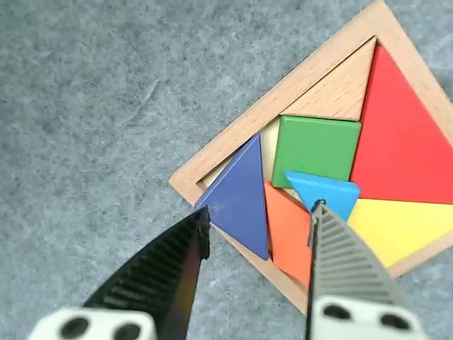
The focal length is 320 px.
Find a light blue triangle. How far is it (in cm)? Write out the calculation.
Location: (325, 190)
Edge pixels: (294, 189), (355, 203)
Size in the image = √((355 − 294)² + (203 − 189)²) = 63 px
Actual size ≈ 2.8 cm
Depth = focal length × actual size / size in the image = 320 × 2.8 / 63 = 14.2 cm
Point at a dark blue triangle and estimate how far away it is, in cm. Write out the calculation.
Location: (241, 195)
Edge pixels: (198, 201), (264, 196)
Size in the image = √((264 − 198)² + (201 − 196)²) = 66 px
Actual size ≈ 3.2 cm
Depth = focal length × actual size / size in the image = 320 × 3.2 / 66 = 15.5 cm
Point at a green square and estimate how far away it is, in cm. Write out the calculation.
Location: (318, 148)
Edge pixels: (275, 151), (353, 157)
Size in the image = √((353 − 275)² + (157 − 151)²) = 78 px
Actual size ≈ 3.5 cm
Depth = focal length × actual size / size in the image = 320 × 3.5 / 78 = 14.4 cm
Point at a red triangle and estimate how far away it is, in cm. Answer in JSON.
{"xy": [396, 138], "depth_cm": 14.3}
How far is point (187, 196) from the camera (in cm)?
16.2
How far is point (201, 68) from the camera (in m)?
0.147
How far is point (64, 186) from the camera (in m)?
0.173
